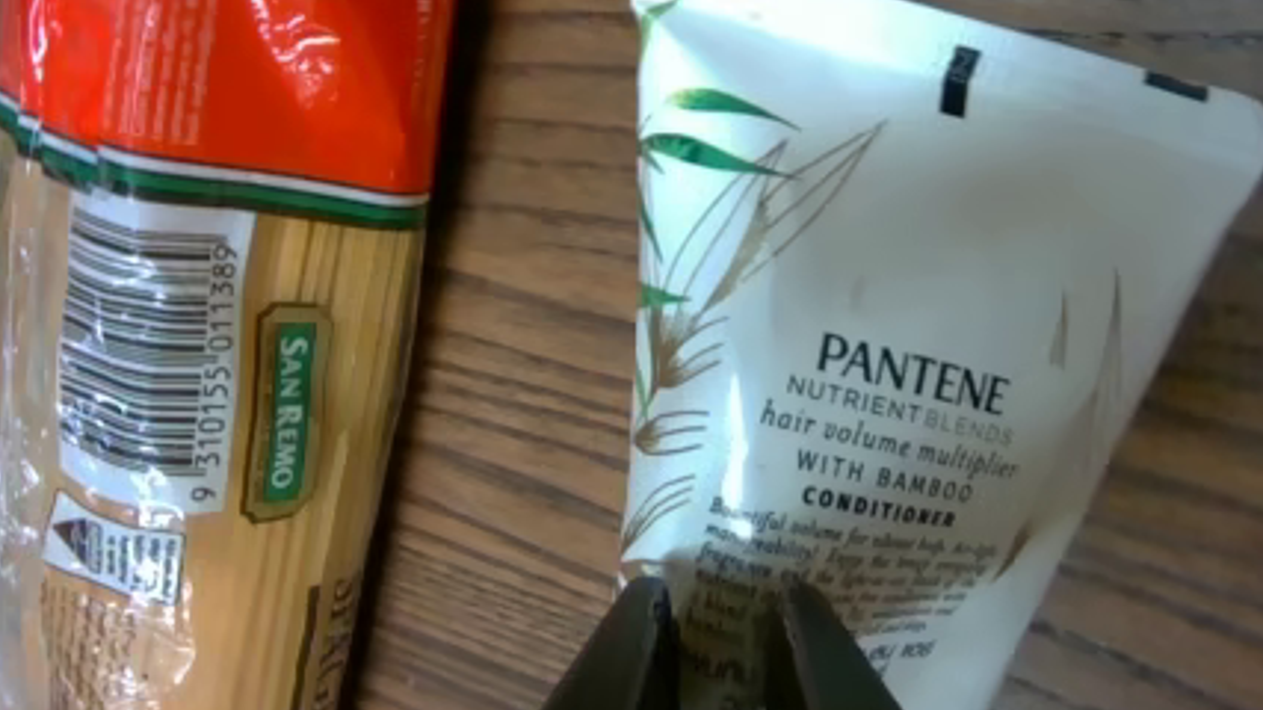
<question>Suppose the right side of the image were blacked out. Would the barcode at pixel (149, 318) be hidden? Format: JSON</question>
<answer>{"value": "no"}</answer>
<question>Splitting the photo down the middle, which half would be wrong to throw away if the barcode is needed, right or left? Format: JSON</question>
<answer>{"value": "left"}</answer>
